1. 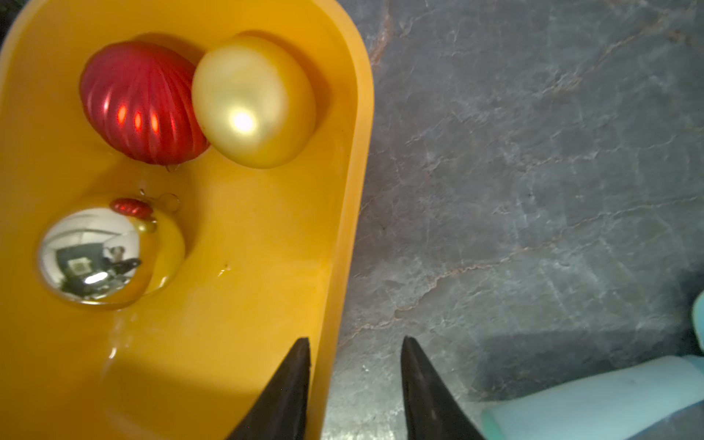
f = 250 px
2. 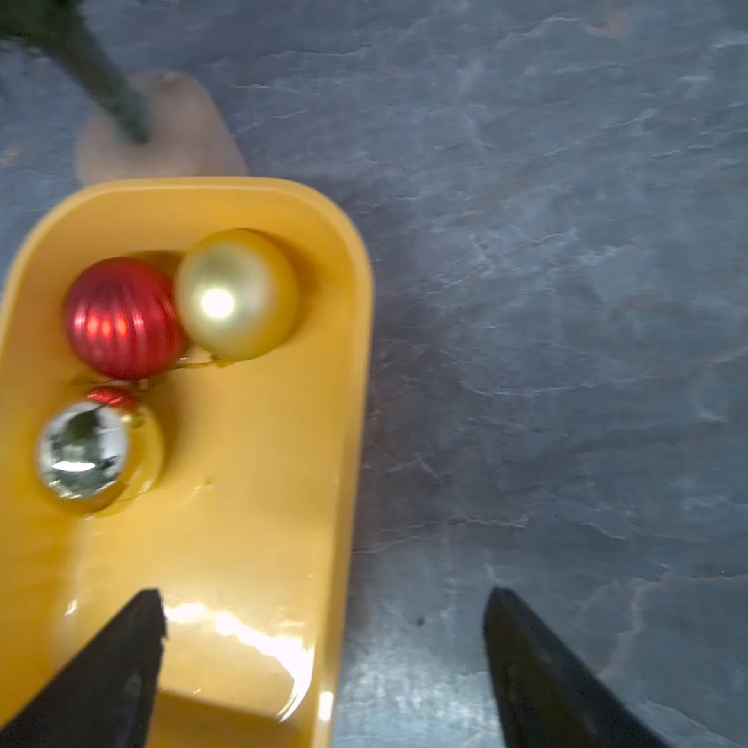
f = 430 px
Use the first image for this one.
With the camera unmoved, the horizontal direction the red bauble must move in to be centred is right.
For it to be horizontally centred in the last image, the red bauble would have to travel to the right.
